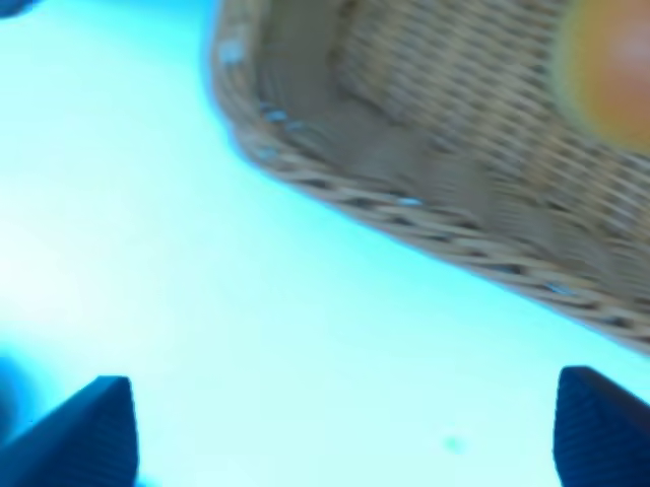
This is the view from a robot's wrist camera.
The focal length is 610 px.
Input: How far from the camera would you say the spot at pixel (116, 411) is?
Output: Around 10.4 cm.
Input: Give me the range from the camera to the spot at pixel (73, 297).
Output: Around 27.2 cm.
Input: Where along the depth axis is the spot at pixel (38, 386), counting from the camera?
Output: Around 27.9 cm.
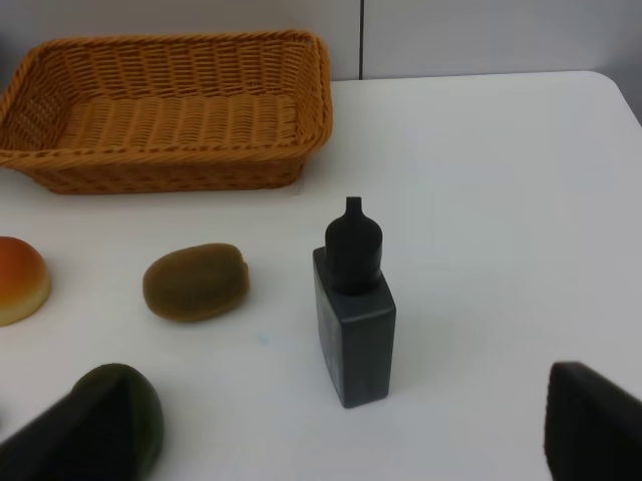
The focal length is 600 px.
Input: How far from the camera would you say the spot at pixel (604, 426) is?
Output: Around 10.5 cm.
Input: Give me the range from the camera to the spot at pixel (286, 244).
Output: Around 51.3 cm.
Input: Where along the depth axis is the spot at pixel (101, 397), counting from the camera?
Output: Around 11.5 cm.
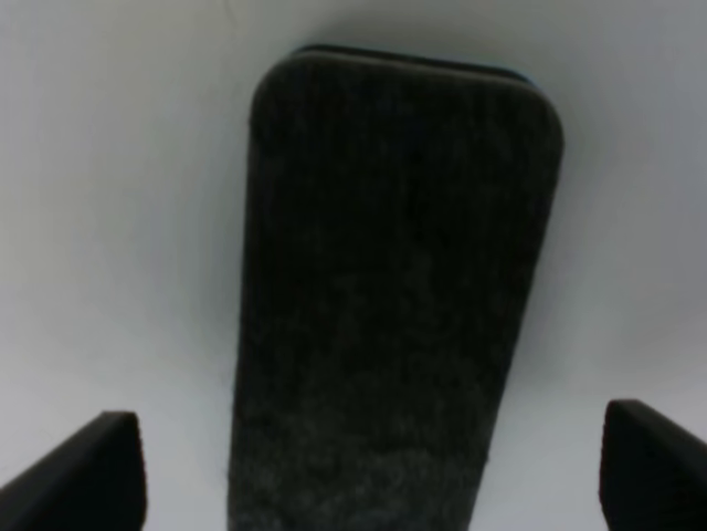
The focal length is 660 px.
Input: How far from the camera would you say the spot at pixel (426, 298) is?
Output: Around 11.6 cm.
Input: Give me the range from the camera to the spot at pixel (278, 102).
Output: Around 10.6 cm.
Input: Where along the depth axis is the spot at pixel (419, 20), counting from the camera?
Output: Around 11.4 cm.
